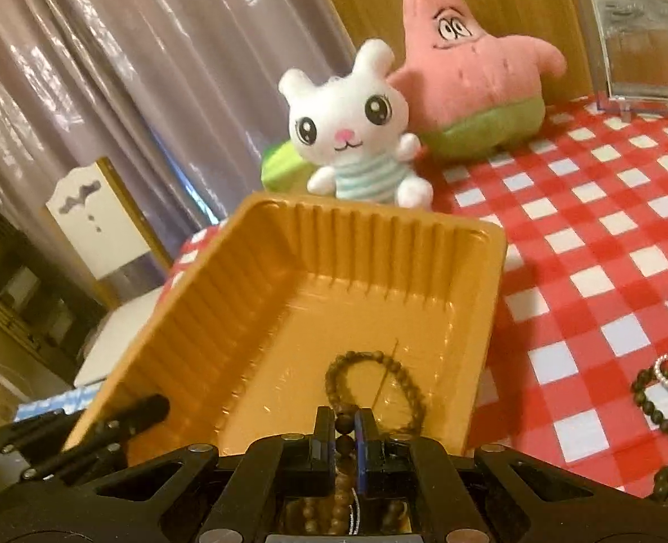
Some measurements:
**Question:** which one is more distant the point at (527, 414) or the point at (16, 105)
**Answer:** the point at (16, 105)

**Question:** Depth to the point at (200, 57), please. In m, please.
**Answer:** 1.27 m

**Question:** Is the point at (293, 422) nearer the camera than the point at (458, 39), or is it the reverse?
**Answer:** the point at (293, 422)

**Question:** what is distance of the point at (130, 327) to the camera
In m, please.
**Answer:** 1.35 m

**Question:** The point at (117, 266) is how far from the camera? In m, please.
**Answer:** 1.45 m

